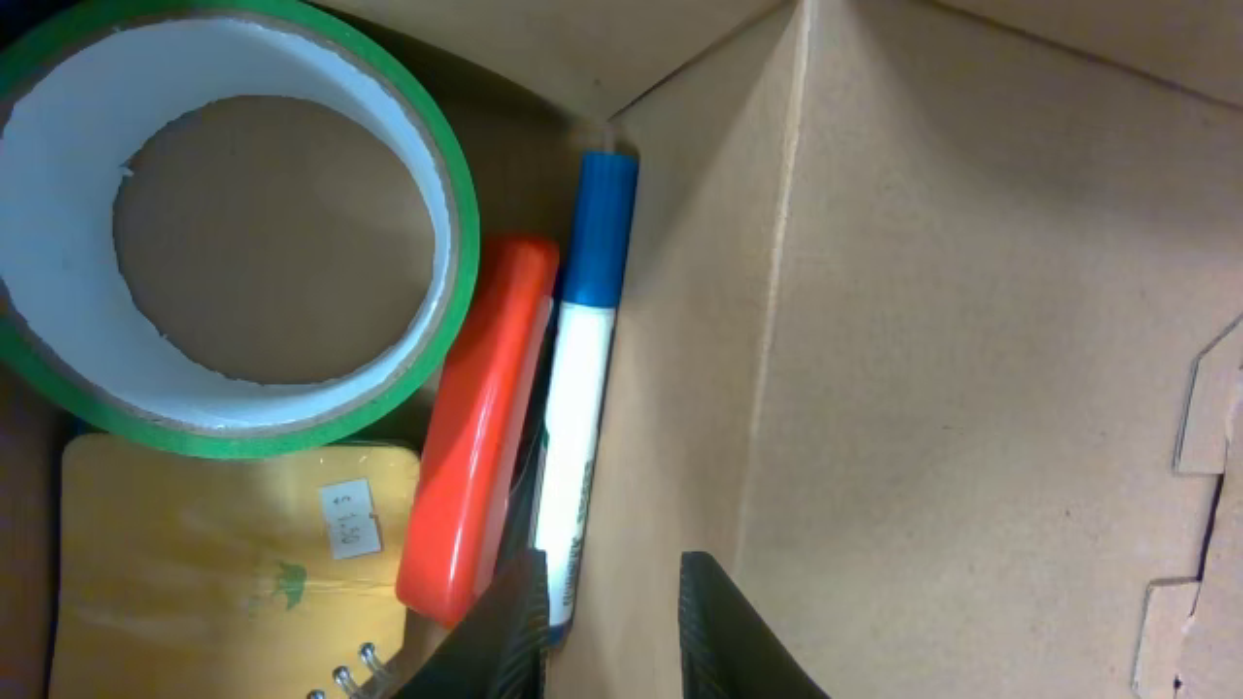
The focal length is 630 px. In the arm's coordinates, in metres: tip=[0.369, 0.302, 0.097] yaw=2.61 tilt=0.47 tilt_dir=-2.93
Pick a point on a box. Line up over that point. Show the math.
Box: at (935, 278)
Where the gripper would land: (517, 453)
Gap right in the picture ≈ 0.062 m
Gap up in the picture ≈ 0.046 m
Picture right, in the arm's axes = (cos(yaw), sin(yaw)) = (cos(2.61), sin(2.61)) = (-0.862, 0.507)
Picture up, in the arm's axes = (-sin(yaw), cos(yaw)) = (-0.507, -0.862)
Move = gap right × picture right + gap up × picture up = 0.062 × (-0.862, 0.507) + 0.046 × (-0.507, -0.862) = (-0.077, -0.008) m
Target = tip + move = (0.369, 0.302) + (-0.077, -0.008) = (0.292, 0.294) m
Distance to move = √((-0.077)² + (-0.008)²) = 0.077 m
Lined up before the move (within 0.02 m)? 0.077 ≥ 0.02, so no
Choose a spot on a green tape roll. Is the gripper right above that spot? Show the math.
Green tape roll: at (127, 61)
Where the gripper would land: (517, 453)
Gap right in the picture ≈ -0.076 m
Gap up in the picture ≈ 0.085 m
Picture right, in the arm's axes = (cos(yaw), sin(yaw)) = (cos(2.61), sin(2.61)) = (-0.862, 0.507)
Picture up, in the arm's axes = (-sin(yaw), cos(yaw)) = (-0.507, -0.862)
Move = gap right × picture right + gap up × picture up = -0.076 × (-0.862, 0.507) + 0.085 × (-0.507, -0.862) = (0.022, -0.112) m
Target = tip + move = (0.369, 0.302) + (0.022, -0.112) = (0.391, 0.190) m
Distance to move = √(0.022² + (-0.112)²) = 0.114 m
Lined up (within 0.02 m)? 0.114 ≥ 0.02, so no
